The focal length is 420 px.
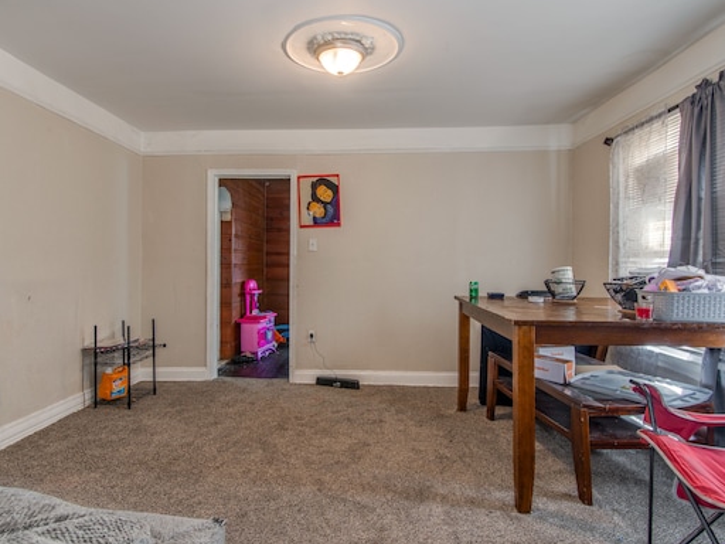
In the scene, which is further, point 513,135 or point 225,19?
point 513,135

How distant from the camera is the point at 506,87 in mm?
2939

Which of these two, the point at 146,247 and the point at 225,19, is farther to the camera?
the point at 146,247

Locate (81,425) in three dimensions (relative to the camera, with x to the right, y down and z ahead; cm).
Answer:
(-186, 102, 262)

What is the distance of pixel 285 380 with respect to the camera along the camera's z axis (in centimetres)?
384

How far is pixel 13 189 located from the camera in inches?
91.2

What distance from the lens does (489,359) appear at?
2.95 meters

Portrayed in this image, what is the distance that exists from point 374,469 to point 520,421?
0.80 metres

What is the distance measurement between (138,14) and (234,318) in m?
3.30

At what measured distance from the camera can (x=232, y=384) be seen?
11.9 ft

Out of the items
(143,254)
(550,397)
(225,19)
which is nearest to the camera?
(225,19)

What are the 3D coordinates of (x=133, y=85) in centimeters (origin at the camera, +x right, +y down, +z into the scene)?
(-159, -129, 273)

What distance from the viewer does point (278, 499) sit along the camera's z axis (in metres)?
1.88

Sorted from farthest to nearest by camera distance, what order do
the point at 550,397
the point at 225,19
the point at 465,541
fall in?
1. the point at 550,397
2. the point at 225,19
3. the point at 465,541

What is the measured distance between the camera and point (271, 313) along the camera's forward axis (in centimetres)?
508

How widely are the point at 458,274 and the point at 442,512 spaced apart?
2.28m

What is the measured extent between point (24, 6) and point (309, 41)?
1.39m

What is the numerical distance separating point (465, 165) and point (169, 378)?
3.34 meters

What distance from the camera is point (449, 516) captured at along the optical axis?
1.82 meters

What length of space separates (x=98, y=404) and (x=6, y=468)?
0.99 metres

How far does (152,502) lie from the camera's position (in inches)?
70.5

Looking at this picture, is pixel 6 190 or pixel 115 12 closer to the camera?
pixel 115 12

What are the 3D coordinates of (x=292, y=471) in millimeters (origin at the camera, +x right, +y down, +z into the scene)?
(-368, 1025, 2137)
